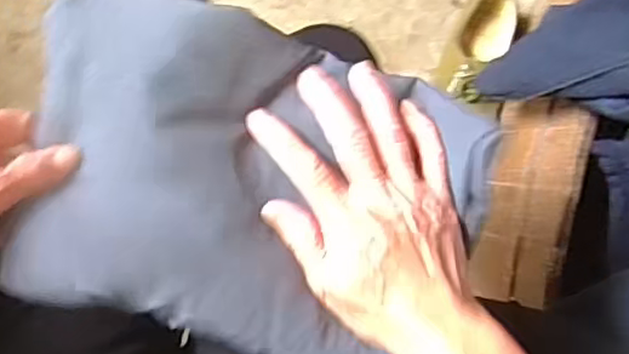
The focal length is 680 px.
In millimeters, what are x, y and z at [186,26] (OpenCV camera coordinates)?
(-72, -84, 382)

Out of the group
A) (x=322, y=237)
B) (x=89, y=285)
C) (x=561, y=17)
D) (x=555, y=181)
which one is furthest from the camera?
(x=555, y=181)

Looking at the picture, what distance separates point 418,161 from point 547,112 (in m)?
0.489

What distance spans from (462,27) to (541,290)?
40.4 cm

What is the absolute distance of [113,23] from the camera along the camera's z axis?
379 mm

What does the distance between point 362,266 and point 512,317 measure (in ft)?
1.189

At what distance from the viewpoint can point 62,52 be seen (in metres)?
0.386

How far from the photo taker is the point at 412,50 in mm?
998

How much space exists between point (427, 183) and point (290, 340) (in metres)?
0.121

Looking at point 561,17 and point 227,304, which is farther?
point 561,17

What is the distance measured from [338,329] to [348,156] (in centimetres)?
10.0

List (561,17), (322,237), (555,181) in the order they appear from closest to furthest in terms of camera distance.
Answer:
(322,237), (561,17), (555,181)

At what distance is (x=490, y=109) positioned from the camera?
94.2cm

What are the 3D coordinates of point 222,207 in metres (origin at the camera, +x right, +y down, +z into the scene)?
(-0.054, 0.018, 0.391)

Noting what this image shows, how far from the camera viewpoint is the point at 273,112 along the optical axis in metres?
0.411

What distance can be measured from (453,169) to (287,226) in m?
0.102

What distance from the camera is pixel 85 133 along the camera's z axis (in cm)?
38.3

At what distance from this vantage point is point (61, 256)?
0.361 m

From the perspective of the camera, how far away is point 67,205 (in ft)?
1.230

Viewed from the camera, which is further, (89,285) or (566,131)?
(566,131)

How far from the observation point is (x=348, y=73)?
0.415 metres

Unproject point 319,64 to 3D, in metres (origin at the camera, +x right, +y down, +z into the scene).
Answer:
(0.002, -0.067, 0.416)
